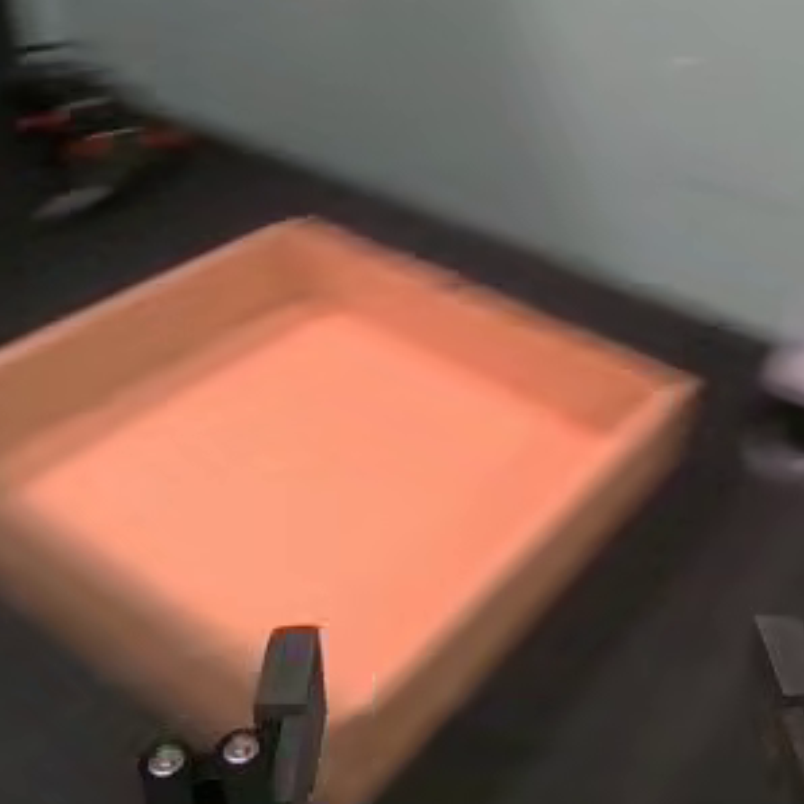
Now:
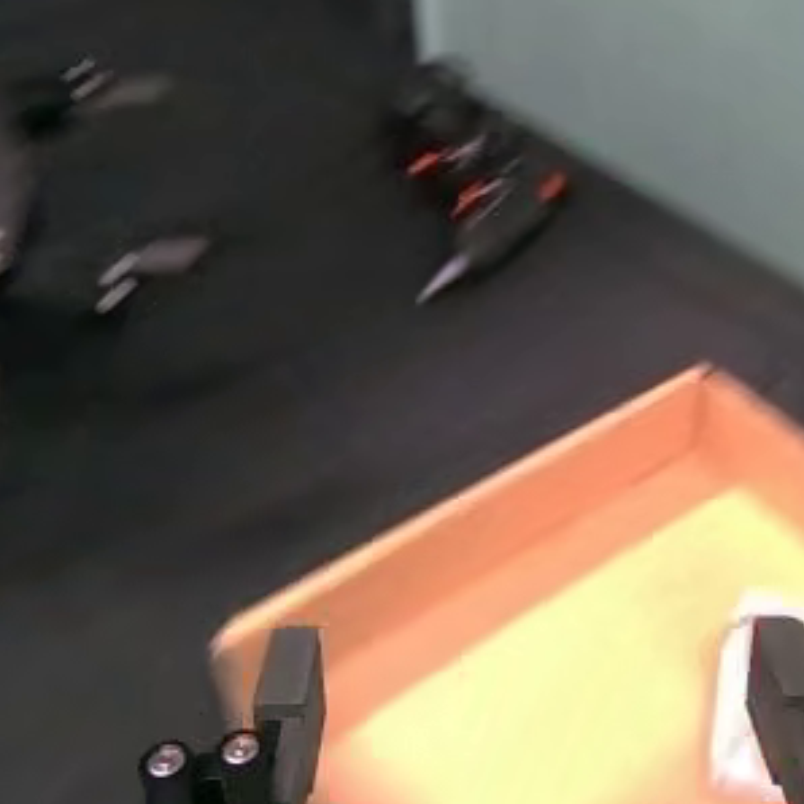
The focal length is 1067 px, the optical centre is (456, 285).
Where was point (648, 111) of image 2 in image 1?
[263, 129]
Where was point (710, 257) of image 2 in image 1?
[305, 180]
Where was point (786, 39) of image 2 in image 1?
[369, 47]
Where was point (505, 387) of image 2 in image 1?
[131, 274]
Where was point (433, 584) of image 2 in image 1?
[73, 391]
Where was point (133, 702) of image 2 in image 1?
out of view
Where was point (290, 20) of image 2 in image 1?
out of view
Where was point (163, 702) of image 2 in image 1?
out of view
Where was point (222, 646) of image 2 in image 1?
out of view
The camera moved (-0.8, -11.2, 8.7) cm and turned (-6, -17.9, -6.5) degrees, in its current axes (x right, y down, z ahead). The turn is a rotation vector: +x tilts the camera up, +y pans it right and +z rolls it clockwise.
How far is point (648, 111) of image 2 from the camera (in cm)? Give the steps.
In image 1: (263, 129)
Lens distortion: small
With the camera's turn undone = (263, 129) rotated by (6, 17.9, 6.5) degrees = (624, 11)
Disparity in y = 11 - 111 = -100 px
Pixels from centre = 11 - 285 = -274 px
Depth = (focal length × move down - pixels from centre × move ahead) / disparity = (1067 × (-11.2) - (-274) × 8.7) / (-100) = (-11950.4 - (-2383.8)) / (-100) = -9566.6 / (-100) = 95.7 cm
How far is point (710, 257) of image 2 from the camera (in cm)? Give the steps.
In image 1: (305, 180)
Lens distortion: small
With the camera's turn undone = (305, 180) rotated by (6, 17.9, 6.5) degrees = (661, 66)
Disparity in y = 66 - 257 = -191 px
Pixels from centre = 66 - 285 = -219 px
Depth = (focal length × move down - pixels from centre × move ahead) / disparity = (1067 × (-11.2) - (-219) × 8.7) / (-191) = (-11950.4 - (-1905.3)) / (-191) = -10045.1 / (-191) = 52.6 cm
